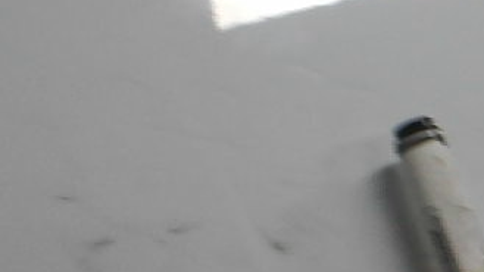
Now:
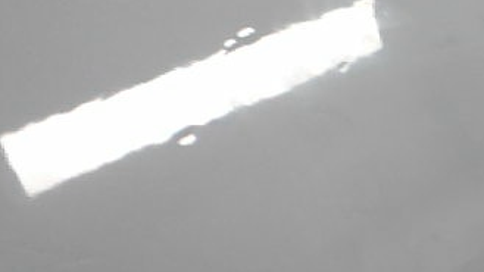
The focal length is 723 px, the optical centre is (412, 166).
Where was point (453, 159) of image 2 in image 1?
out of view
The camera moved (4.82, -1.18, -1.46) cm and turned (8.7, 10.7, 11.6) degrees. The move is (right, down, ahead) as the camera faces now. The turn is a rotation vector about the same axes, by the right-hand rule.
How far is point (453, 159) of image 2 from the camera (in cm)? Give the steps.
Match in image 1: out of view, so can't triangulate
Depth by eye: about 31.7 cm
